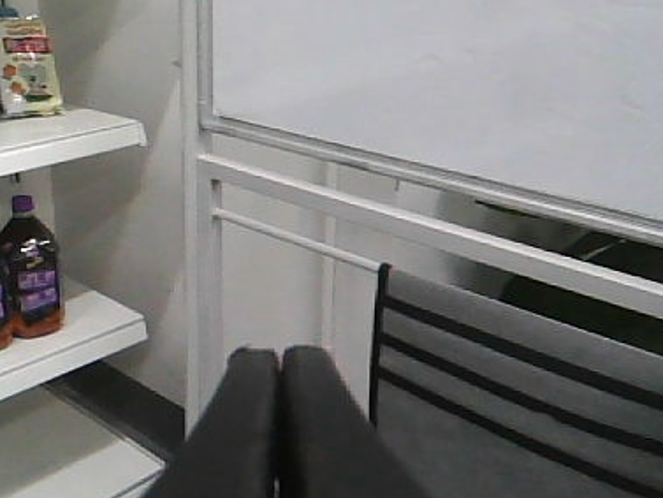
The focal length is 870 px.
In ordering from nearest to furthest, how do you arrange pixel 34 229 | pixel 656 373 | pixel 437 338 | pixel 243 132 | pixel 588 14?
1. pixel 588 14
2. pixel 656 373
3. pixel 437 338
4. pixel 243 132
5. pixel 34 229

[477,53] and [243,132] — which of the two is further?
[243,132]

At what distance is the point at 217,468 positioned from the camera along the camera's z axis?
0.281ft

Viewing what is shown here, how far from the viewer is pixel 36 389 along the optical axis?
158.5cm

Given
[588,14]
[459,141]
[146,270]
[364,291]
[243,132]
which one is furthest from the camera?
[146,270]

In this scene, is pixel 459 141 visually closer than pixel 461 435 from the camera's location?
Yes

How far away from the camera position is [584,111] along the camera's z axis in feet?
2.110

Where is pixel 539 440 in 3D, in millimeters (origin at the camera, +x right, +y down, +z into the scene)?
(168, 155, 736)

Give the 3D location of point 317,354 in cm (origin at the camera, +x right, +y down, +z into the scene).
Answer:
(-0.2, 1.4, 11.7)

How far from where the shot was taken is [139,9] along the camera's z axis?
1.421 metres

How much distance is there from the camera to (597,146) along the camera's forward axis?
645 millimetres

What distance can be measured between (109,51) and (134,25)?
8.5 cm

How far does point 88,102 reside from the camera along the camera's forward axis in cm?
156.0

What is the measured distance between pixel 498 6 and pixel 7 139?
0.710m

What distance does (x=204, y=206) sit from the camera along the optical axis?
938mm

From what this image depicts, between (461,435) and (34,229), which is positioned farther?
(34,229)

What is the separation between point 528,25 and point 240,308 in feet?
2.961

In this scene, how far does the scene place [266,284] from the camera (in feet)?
4.601

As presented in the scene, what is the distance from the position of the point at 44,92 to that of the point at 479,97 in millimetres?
776

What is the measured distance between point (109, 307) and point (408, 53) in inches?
30.71

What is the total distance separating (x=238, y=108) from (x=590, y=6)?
14.76 inches

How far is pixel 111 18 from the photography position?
1.468m

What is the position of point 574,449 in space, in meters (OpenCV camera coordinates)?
(0.190, 0.158, 0.716)
